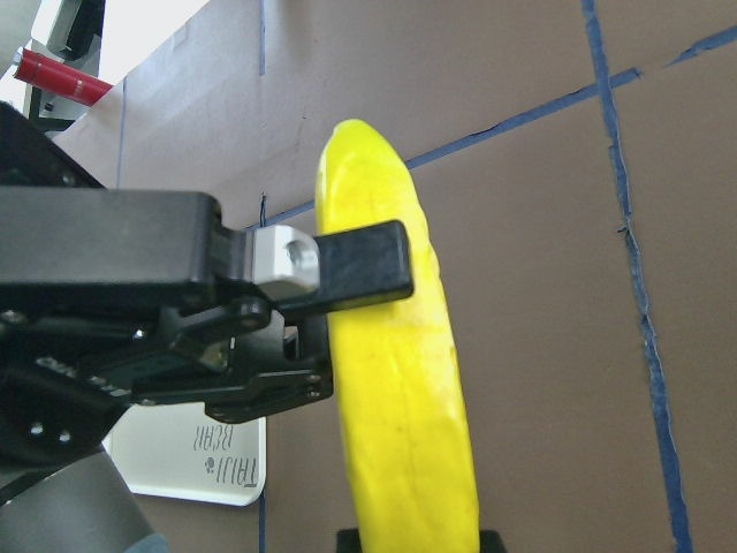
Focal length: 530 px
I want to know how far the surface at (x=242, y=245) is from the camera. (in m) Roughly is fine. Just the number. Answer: 0.15
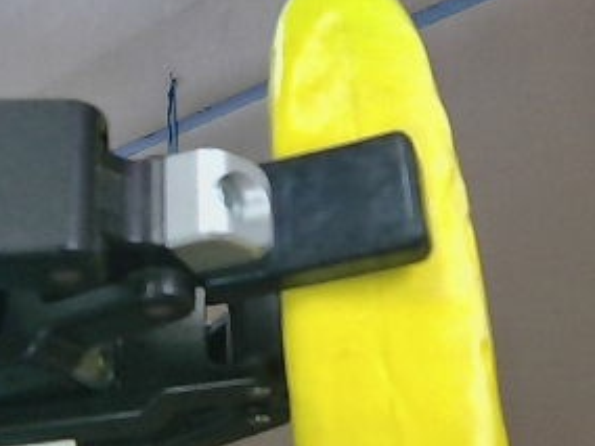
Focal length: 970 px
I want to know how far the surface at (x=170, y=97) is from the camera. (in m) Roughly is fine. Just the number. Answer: 0.65
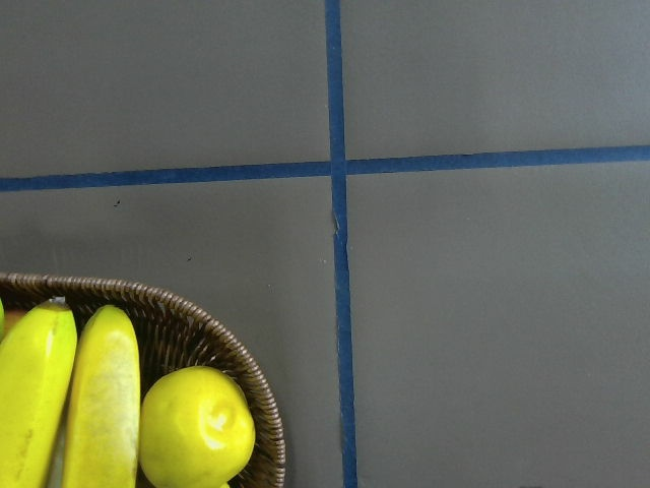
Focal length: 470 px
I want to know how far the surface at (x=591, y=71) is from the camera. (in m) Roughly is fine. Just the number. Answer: 0.31
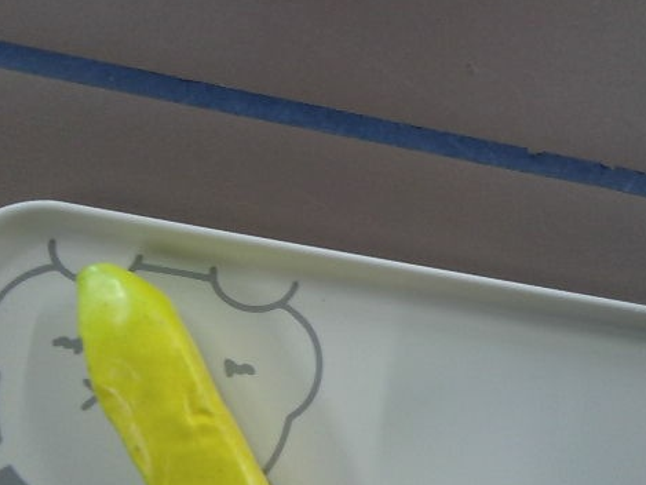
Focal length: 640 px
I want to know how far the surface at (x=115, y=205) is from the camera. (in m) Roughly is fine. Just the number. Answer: 0.23
